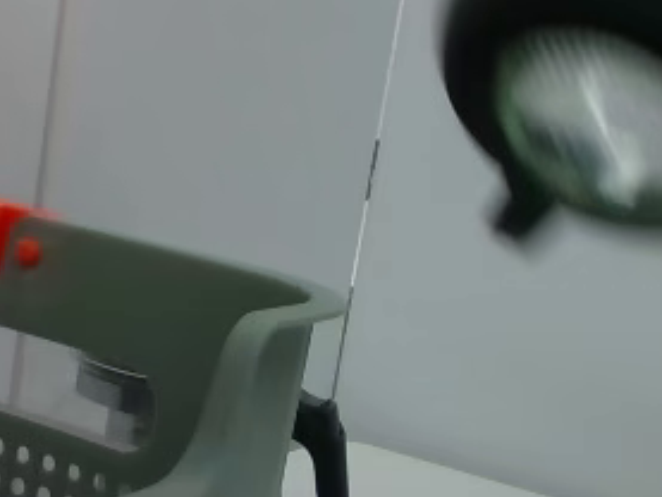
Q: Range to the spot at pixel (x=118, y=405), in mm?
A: 611 mm.
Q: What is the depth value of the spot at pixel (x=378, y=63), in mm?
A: 961 mm.
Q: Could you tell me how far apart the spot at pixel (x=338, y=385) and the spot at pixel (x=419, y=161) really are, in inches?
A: 6.9 in.
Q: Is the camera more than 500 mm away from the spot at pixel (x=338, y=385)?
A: Yes.
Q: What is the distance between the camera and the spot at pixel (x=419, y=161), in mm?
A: 1010 mm.
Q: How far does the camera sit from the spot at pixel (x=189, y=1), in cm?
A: 75.9 cm.
